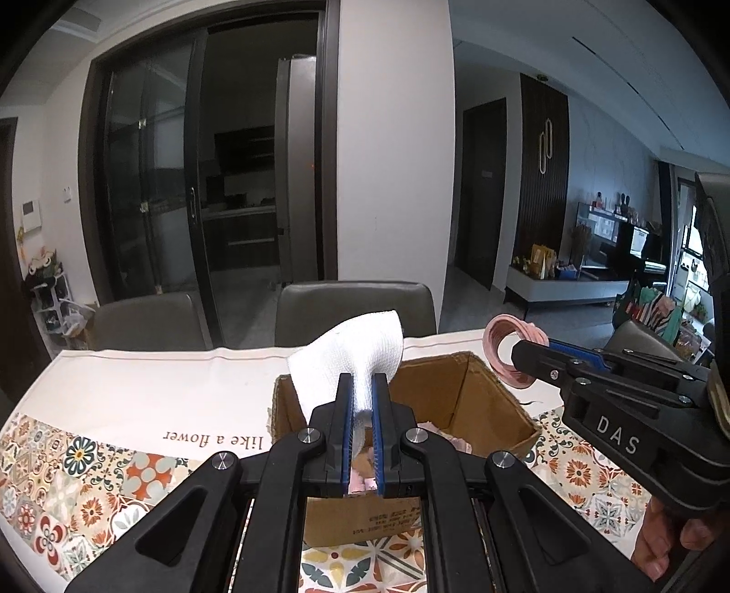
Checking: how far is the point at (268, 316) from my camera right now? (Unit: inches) Estimated at 84.9 inches.
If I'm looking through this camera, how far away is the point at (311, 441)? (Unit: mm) The camera is 76 millimetres from the point at (311, 441).
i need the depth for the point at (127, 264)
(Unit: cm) About 126.1 centimetres.
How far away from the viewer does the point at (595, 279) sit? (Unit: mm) 2166 millimetres.
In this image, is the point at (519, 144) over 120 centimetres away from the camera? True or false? true
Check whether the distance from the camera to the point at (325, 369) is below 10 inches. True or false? true
